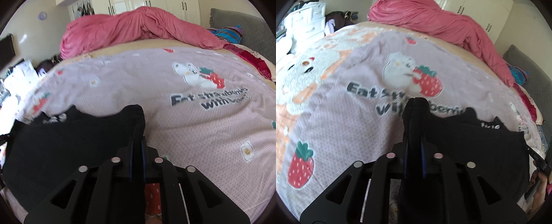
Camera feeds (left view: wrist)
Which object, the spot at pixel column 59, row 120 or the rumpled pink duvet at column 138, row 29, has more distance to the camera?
the rumpled pink duvet at column 138, row 29
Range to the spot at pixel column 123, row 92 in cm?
22.1 cm
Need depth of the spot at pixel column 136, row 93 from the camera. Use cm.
21.3 cm
